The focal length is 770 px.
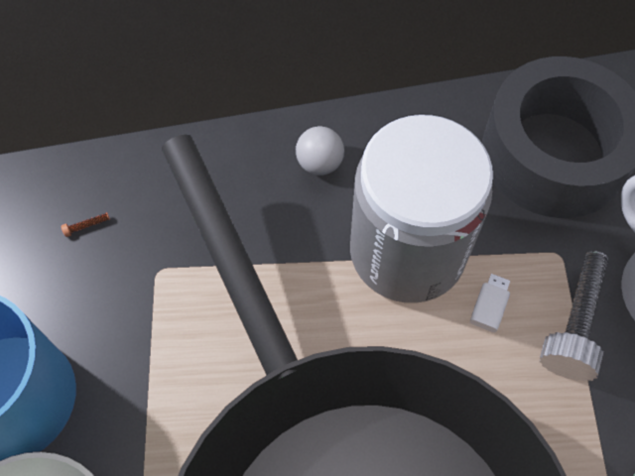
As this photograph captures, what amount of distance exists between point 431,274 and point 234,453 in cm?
16.5

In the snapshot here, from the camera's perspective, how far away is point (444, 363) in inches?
18.50

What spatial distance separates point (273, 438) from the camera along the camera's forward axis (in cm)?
48.9

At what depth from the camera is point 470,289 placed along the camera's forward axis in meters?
0.540

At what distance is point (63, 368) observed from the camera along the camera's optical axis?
0.493m

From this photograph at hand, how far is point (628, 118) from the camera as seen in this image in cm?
54.8

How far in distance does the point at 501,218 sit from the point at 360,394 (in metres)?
0.174

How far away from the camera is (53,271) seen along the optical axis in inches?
21.62

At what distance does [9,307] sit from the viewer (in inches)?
17.96

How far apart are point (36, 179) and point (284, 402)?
259 millimetres

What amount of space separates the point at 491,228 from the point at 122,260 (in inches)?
10.57

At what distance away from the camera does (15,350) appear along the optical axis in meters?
0.519

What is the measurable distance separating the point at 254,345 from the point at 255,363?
4.2 centimetres

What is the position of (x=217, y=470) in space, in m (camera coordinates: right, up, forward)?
(-0.060, -0.140, 0.463)

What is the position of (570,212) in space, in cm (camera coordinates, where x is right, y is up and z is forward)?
(18.6, 1.9, 55.8)

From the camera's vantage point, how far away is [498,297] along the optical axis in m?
0.527

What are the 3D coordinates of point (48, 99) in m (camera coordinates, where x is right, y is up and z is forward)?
(-0.326, 0.168, 0.946)

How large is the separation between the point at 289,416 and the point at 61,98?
615 millimetres
